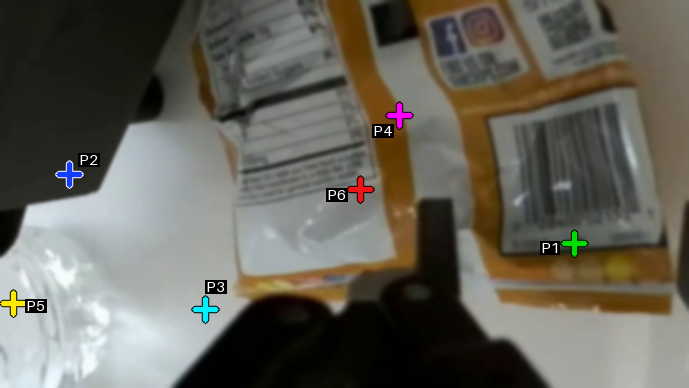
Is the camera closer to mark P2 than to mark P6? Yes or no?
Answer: no
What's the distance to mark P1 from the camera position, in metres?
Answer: About 0.164m from the camera.
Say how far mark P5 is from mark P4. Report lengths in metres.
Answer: Around 0.160m.
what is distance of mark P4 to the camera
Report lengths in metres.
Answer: About 0.185m.
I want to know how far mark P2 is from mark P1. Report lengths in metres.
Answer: About 0.151m apart.
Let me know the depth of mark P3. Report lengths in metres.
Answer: Depth: 0.271m.
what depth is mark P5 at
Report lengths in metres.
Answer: I'd estimate 0.276m.
